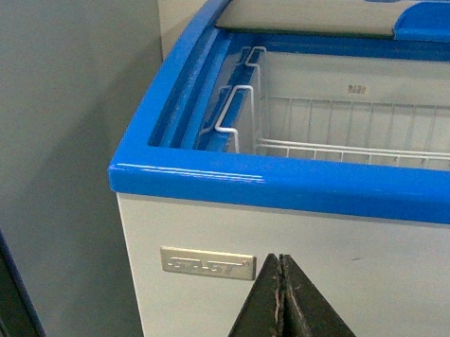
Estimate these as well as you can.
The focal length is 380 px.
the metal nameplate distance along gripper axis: 5.6 in.
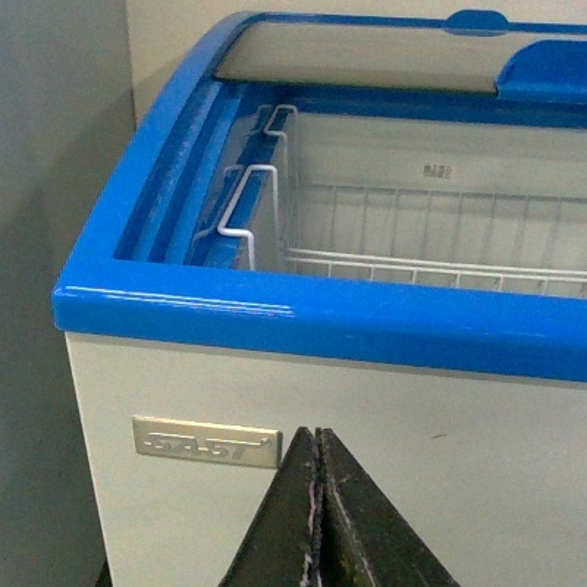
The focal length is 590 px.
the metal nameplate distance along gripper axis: 5.7 in.
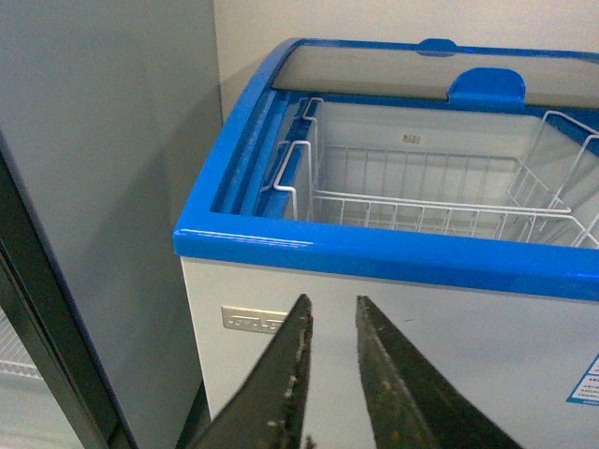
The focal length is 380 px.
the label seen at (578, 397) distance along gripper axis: 4.7 in.
